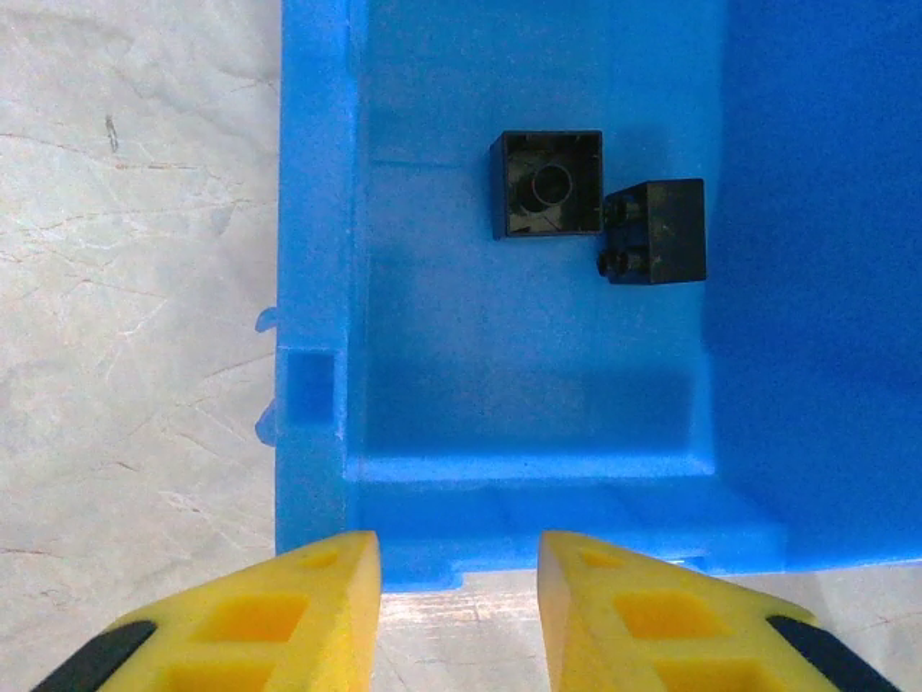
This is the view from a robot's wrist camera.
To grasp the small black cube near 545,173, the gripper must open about 4 cm.
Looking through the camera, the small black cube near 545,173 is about 18 cm away.
